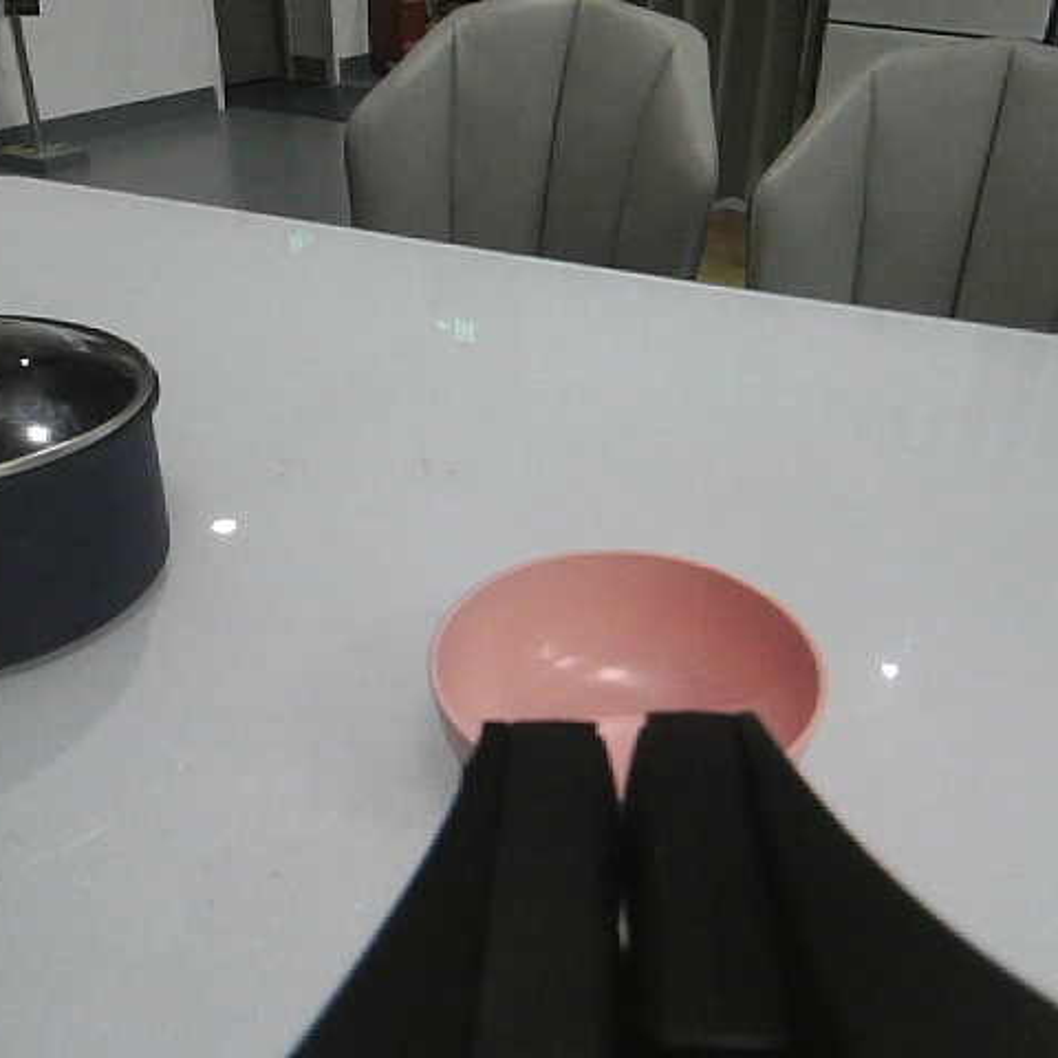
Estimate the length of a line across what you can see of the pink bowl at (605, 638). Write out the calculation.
Actual size ≈ 13.6 cm
Edge pixels: (430, 670), (821, 670)
Size in pixels = 821 - 430 = 391 px
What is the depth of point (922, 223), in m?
1.251
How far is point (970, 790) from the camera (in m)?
0.406
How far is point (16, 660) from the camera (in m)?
0.427
